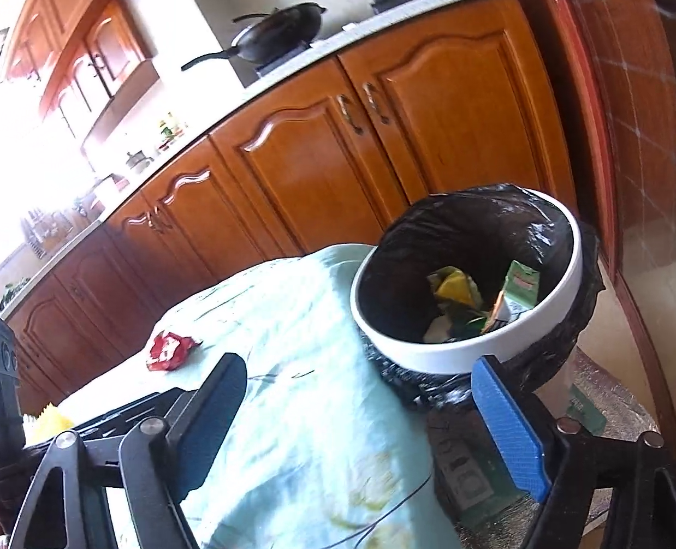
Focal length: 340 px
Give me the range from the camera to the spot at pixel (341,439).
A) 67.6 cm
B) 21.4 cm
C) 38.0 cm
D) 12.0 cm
B) 21.4 cm
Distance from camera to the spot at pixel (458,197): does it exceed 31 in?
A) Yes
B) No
B) No
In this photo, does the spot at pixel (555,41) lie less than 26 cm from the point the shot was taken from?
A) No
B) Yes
A) No
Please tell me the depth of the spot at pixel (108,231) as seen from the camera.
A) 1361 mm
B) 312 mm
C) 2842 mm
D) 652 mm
A) 1361 mm
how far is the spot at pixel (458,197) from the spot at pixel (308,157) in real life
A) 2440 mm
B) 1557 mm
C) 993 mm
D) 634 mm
D) 634 mm
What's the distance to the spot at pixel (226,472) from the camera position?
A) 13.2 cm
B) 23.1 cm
B) 23.1 cm
